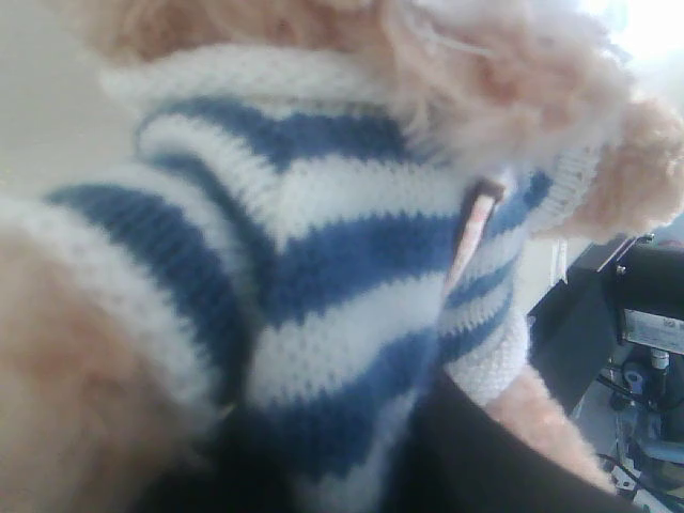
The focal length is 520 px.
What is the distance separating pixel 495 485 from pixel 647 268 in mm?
502

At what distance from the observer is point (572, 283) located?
479 millimetres

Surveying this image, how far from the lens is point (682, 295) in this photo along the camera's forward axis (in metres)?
0.469

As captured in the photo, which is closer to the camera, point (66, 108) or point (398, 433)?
point (398, 433)

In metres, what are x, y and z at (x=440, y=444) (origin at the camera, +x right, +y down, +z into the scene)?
(0.014, 0.029, 0.072)

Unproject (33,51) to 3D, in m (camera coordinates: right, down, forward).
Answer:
(-0.105, -0.062, 0.182)

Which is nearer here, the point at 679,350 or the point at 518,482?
the point at 518,482

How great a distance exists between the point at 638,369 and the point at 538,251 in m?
2.084

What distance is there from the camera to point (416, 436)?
73 millimetres

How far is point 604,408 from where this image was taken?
10.468ft

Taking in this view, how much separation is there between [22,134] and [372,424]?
0.544ft

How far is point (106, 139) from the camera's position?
19.9 cm

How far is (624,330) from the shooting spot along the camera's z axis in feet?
1.714

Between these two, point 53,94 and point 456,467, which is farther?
point 53,94

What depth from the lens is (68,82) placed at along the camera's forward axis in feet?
0.623

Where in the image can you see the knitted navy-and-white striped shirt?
[321, 268]

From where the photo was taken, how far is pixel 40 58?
7.22 inches
